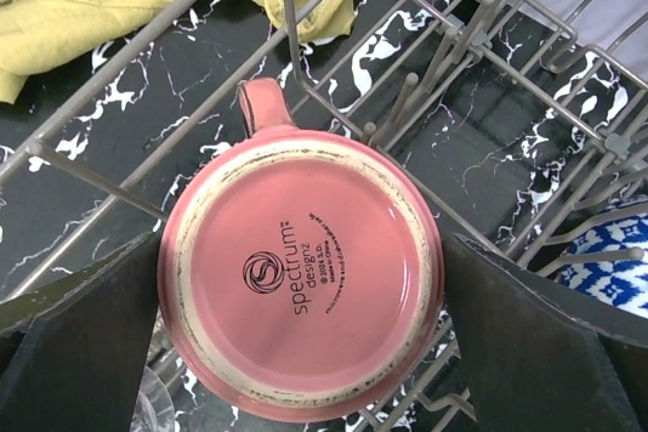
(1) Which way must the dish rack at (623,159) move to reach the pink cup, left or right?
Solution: left
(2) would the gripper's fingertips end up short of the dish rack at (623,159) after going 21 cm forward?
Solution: nope
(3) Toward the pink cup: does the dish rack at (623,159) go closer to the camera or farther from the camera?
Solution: closer
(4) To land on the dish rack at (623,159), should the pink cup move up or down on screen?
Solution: up
